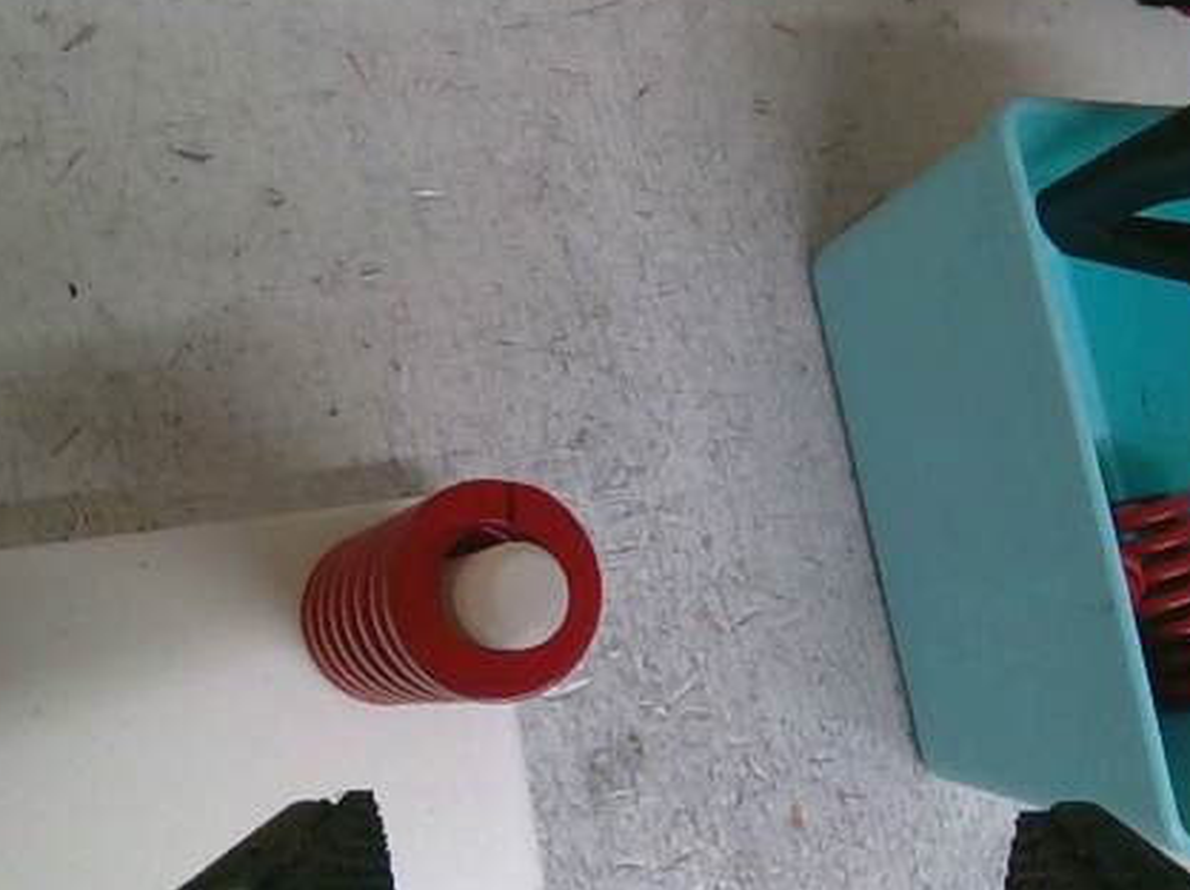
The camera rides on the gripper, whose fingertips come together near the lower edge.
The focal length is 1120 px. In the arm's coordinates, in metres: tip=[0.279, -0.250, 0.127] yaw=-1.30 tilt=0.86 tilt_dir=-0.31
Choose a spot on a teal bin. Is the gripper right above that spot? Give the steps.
Teal bin: at (1028, 549)
Where the gripper would land: (376, 808)
Gap right in the image ~ 0.114 m
Gap up in the image ~ 0.046 m
Image right, in the arm's axes = (cos(yaw), sin(yaw)) = (cos(-1.30), sin(-1.30)) = (0.267, -0.964)
Image up, in the arm's axes = (-sin(yaw), cos(yaw)) = (0.964, 0.267)
Move = gap right * image right + gap up * image up = 0.114 * (0.267, -0.964) + 0.046 * (0.964, 0.267) = (0.075, -0.098) m
New position = tip + move = (0.279, -0.250) + (0.075, -0.098) = (0.354, -0.348) m
Length of the move = sqrt(0.075**2 + (-0.098)**2) = 0.123 m
Lined up (within 0.02 m)? 0.123 >= 0.02, so no
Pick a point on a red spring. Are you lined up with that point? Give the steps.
Red spring: at (452, 594)
Where the gripper would land: (376, 808)
Gap right in the image ~ -0.008 m, ignoring height (the point only appears right of the landing spot because of the viewpoint)
Gap up in the image ~ 0.028 m
Image right, in the arm's axes = (cos(yaw), sin(yaw)) = (cos(-1.30), sin(-1.30)) = (0.267, -0.964)
Image up, in the arm's axes = (-sin(yaw), cos(yaw)) = (0.964, 0.267)
Move = gap right * image right + gap up * image up = -0.008 * (0.267, -0.964) + 0.028 * (0.964, 0.267) = (0.025, 0.015) m
New position = tip + move = (0.279, -0.250) + (0.025, 0.015) = (0.304, -0.235) m
Length of the move = sqrt(0.025**2 + 0.015**2) = 0.029 m
Lined up (within 0.02 m)? 0.029 >= 0.02, so no
